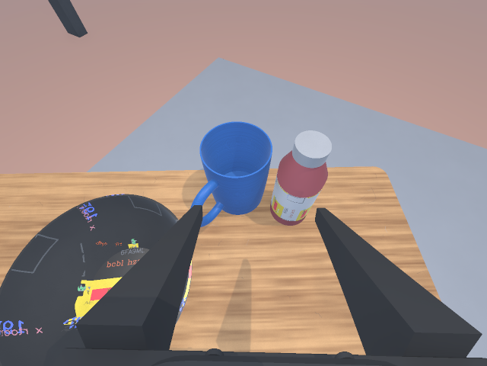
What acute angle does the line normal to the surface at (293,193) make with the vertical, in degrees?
~89 deg.
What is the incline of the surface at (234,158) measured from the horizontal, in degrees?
~87 deg.
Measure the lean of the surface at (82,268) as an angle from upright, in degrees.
~42 deg.
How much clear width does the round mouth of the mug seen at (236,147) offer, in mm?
~69 millimetres.
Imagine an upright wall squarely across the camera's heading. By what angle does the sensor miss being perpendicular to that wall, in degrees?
~32 deg.
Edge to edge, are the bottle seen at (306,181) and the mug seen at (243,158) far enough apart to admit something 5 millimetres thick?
Yes.
